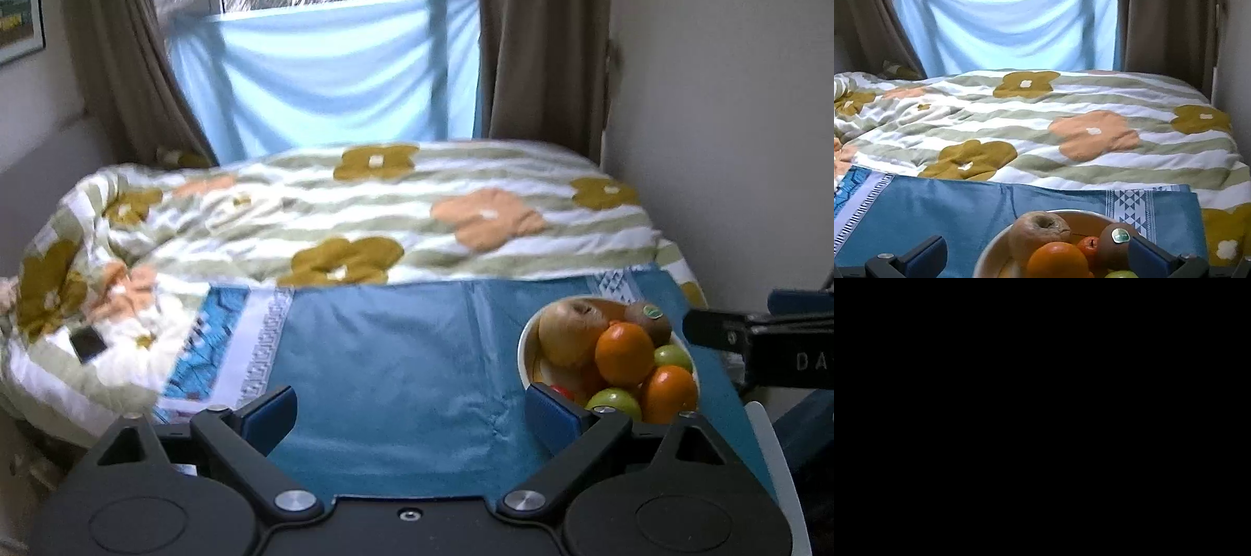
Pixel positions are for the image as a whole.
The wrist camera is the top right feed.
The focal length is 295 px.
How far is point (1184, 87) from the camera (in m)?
1.200
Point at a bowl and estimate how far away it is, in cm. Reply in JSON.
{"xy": [981, 273], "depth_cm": 32.1}
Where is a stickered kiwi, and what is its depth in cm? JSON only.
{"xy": [1115, 244], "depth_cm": 30.1}
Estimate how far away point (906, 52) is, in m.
1.673
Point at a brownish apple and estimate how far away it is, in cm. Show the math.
Location: (1037, 232)
Endpoints: (1010, 249), (1062, 218)
Size in pixels = √((1062 - 1010)² + (249 - 218)²) = 61 px
Physical size ≈ 7.1 cm
Distance from the camera = focal length · physical size / size in pixels = 295 · 7.1 / 61 = 34.3 cm
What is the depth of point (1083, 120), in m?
1.004
